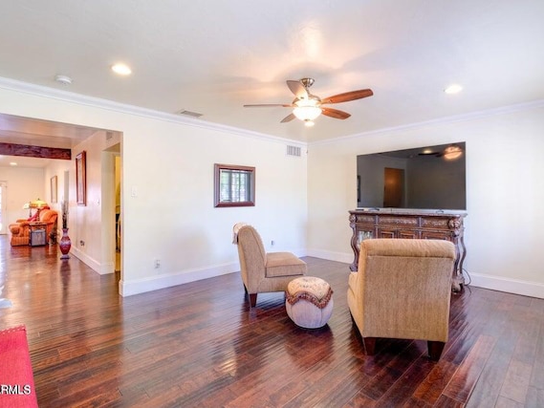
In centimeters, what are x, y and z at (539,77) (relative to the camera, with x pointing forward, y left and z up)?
(300, -268, 126)

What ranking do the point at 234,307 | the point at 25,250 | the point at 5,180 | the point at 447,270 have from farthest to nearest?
the point at 5,180
the point at 25,250
the point at 234,307
the point at 447,270

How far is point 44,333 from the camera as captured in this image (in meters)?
2.72

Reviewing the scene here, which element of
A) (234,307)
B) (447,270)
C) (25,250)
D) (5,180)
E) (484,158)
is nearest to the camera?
(447,270)

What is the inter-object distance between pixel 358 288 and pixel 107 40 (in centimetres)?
280

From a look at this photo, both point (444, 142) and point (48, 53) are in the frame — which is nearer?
point (48, 53)

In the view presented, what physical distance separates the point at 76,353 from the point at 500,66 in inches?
174

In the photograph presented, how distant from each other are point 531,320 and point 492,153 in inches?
86.8

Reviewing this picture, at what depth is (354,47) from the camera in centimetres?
236

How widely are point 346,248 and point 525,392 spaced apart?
3787 millimetres

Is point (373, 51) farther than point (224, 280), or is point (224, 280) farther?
point (224, 280)

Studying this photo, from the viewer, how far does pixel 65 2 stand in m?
1.81

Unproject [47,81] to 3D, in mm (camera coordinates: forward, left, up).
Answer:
(2970, 2270, 1236)

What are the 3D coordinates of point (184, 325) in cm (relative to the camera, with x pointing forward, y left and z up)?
(294, 87, -121)

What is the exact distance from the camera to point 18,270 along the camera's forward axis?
5066 millimetres

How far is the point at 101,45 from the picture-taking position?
230cm

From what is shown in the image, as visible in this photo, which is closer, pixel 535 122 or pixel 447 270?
pixel 447 270

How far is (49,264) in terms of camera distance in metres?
5.59

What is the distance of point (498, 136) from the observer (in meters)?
4.08

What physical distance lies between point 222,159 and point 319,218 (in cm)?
248

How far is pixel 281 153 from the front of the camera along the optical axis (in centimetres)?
593

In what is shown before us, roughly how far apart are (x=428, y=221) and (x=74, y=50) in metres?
4.40

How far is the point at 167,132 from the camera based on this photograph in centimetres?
426
